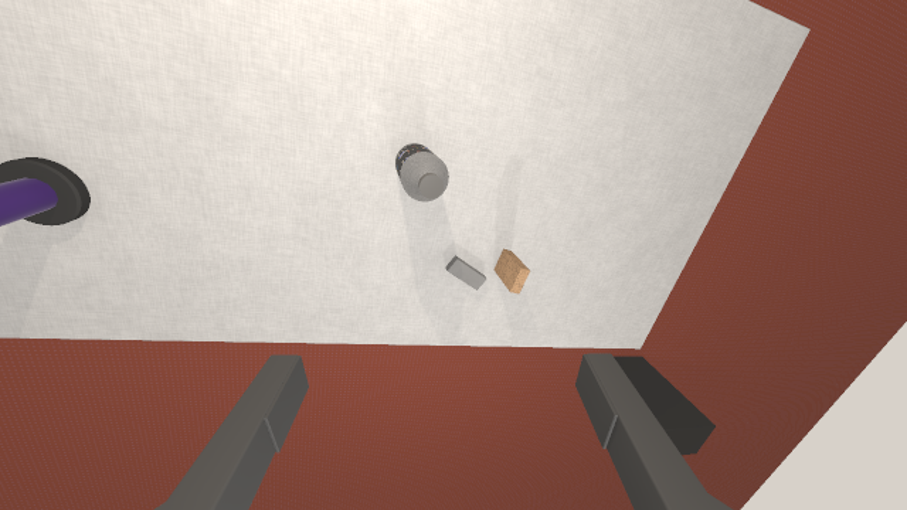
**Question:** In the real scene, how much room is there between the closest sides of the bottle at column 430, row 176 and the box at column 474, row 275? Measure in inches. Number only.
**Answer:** 6

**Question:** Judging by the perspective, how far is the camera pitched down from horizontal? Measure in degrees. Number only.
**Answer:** 62

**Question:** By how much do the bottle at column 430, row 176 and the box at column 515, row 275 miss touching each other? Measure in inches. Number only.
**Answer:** 8

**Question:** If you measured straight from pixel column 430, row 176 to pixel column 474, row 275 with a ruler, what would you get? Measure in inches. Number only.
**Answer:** 12

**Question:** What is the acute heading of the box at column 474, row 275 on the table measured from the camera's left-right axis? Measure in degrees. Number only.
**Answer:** 40

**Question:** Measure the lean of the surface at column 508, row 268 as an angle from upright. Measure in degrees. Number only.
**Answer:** 0

